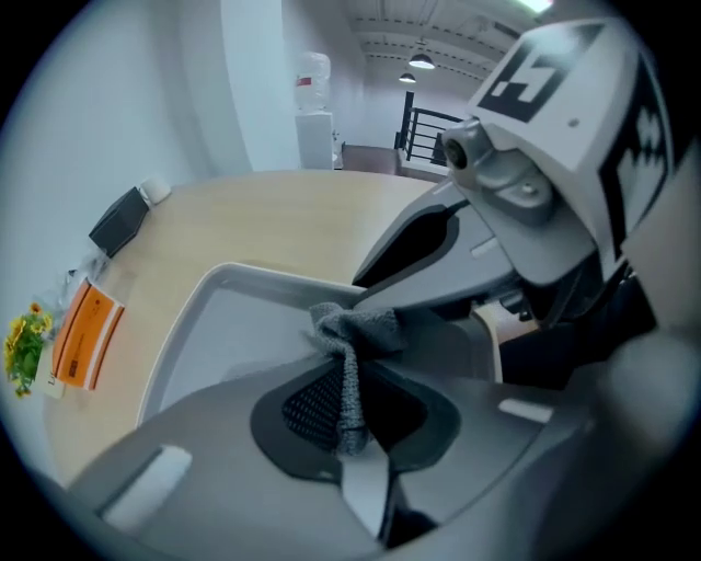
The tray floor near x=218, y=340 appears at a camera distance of 11 centimeters.
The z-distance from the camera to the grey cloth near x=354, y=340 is 11 centimeters.
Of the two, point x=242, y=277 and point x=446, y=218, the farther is point x=242, y=277.
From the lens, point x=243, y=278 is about 14 centimeters away.
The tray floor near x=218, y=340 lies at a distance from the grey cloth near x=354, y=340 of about 12 centimeters.
